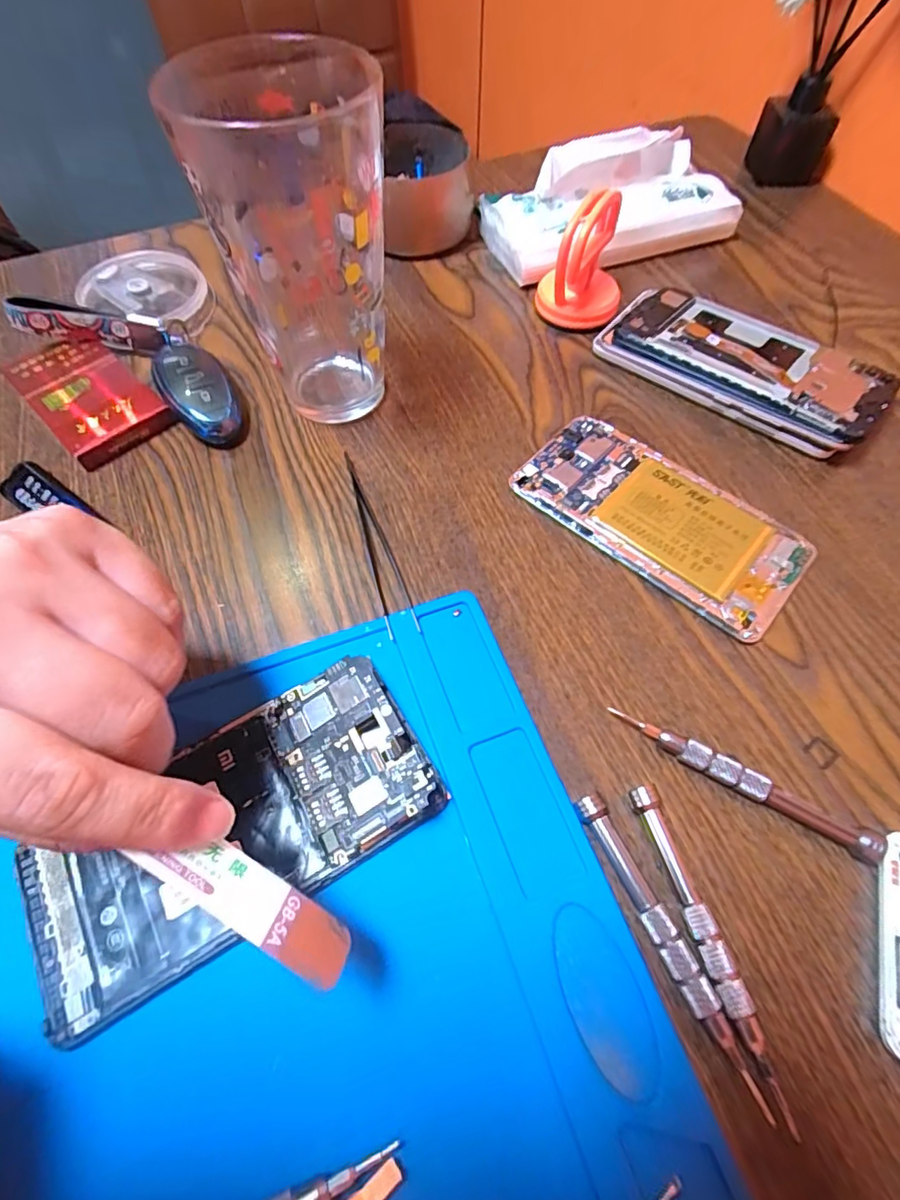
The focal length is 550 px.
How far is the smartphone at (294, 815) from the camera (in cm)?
20.4
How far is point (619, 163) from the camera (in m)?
0.349
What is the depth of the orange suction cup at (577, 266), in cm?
33.9
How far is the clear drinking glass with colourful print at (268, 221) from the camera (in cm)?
27.7
